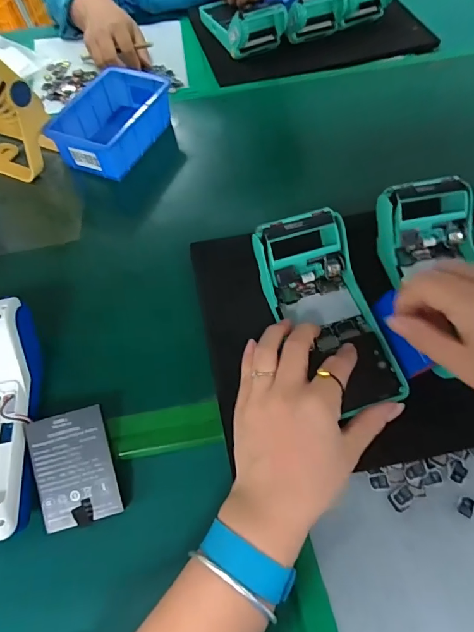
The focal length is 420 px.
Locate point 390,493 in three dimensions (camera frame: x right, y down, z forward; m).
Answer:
(0.117, 0.135, 0.318)

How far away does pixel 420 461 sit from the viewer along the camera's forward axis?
1.072 feet

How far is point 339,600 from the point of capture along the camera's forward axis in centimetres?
28.8

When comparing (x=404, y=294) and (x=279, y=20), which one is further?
(x=279, y=20)

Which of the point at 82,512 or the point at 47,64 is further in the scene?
the point at 47,64

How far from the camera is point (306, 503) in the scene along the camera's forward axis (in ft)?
0.877

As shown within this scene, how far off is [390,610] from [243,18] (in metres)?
0.693

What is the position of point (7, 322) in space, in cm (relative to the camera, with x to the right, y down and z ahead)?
(-18.7, 0.5, 33.9)

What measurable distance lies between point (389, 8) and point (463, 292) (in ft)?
2.131

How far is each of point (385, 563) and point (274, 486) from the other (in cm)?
10.9

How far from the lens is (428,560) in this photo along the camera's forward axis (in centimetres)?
29.6

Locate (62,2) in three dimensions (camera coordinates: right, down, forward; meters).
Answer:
(-0.286, -0.514, 0.682)

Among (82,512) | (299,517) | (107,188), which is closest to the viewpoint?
(299,517)

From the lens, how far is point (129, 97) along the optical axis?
55.7 centimetres

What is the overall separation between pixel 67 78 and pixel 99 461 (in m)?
0.608

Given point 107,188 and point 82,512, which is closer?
point 82,512

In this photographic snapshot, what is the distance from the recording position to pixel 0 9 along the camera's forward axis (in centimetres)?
165.9

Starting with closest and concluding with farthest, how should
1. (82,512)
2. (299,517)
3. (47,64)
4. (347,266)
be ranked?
(299,517)
(82,512)
(347,266)
(47,64)

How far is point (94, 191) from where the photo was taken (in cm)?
53.3

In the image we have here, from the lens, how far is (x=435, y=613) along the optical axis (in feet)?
0.920

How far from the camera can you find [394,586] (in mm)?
290

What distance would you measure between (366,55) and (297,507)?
2.134 ft

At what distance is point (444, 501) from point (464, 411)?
7.5cm
